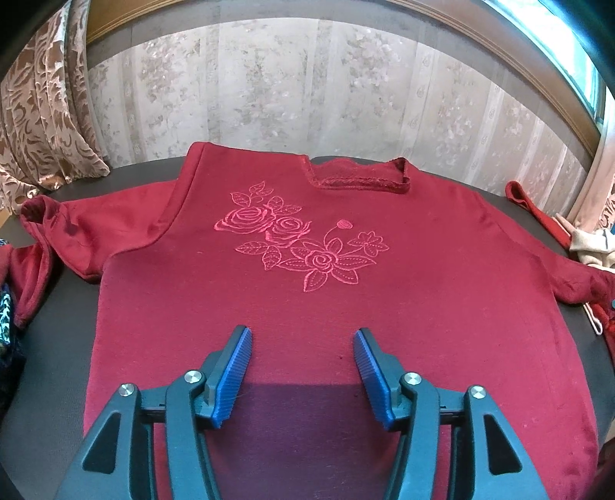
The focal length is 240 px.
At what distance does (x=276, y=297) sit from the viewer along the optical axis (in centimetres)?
14.2

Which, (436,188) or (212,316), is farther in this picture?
(436,188)

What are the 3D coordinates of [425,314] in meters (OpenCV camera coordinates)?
(0.080, 0.033, 0.141)

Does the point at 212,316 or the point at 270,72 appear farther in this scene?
the point at 270,72

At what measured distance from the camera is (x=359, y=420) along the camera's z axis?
0.316 ft

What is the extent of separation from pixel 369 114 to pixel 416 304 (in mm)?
336

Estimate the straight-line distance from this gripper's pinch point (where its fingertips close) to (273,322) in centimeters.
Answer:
1.8

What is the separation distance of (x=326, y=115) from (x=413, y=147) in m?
0.171

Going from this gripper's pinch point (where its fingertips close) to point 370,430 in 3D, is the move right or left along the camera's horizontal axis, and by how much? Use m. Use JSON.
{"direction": "right", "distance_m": 0.033}

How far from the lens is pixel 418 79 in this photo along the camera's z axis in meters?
0.265

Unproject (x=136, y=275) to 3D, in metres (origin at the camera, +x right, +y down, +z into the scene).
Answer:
(-0.123, 0.007, 0.139)

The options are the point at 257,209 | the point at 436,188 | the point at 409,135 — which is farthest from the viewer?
the point at 409,135

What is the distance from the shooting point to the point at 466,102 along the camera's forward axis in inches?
10.81

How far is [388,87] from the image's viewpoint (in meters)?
0.285

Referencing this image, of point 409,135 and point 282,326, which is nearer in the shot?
point 282,326

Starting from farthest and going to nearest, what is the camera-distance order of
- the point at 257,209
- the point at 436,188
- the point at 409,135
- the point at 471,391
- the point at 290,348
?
the point at 409,135
the point at 436,188
the point at 257,209
the point at 290,348
the point at 471,391

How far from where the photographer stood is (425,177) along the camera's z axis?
276 millimetres

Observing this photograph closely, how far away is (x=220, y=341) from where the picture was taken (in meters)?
0.119

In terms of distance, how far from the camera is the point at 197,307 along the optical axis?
131mm

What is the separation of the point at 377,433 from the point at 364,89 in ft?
1.400

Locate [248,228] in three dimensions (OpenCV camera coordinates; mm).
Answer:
(-46, -30, 185)

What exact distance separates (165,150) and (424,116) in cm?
49.4

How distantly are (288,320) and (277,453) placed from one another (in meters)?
0.074

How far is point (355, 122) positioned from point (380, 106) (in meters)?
0.054

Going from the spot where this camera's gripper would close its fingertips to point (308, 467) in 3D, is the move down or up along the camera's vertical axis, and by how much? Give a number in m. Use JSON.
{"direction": "down", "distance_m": 0.058}

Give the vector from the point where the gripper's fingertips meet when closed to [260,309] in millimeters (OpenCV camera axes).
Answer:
(-26, -9, 5)

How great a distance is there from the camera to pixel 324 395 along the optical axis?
105 mm
